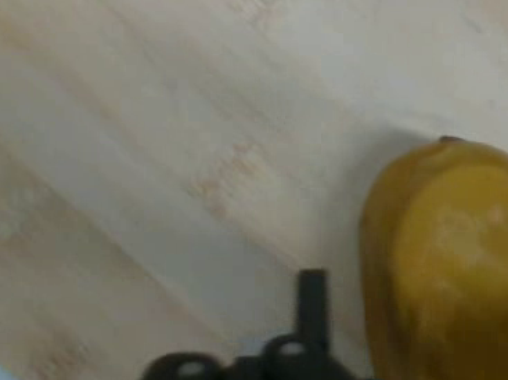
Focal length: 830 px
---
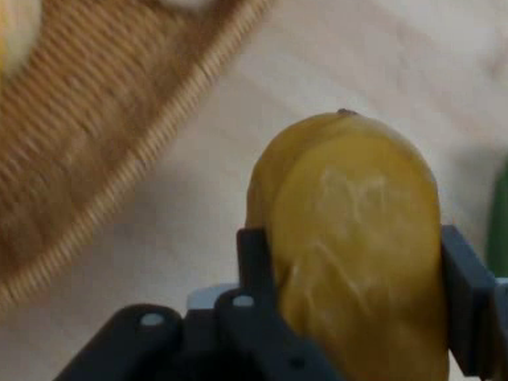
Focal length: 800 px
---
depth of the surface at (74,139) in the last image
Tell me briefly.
About 0.396 meters from the camera.
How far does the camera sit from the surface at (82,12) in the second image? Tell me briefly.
The depth is 0.412 meters.
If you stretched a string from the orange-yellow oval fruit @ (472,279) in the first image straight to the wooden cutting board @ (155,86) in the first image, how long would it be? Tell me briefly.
About 0.104 meters.
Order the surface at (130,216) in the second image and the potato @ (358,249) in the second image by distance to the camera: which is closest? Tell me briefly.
Should be the potato @ (358,249) in the second image.
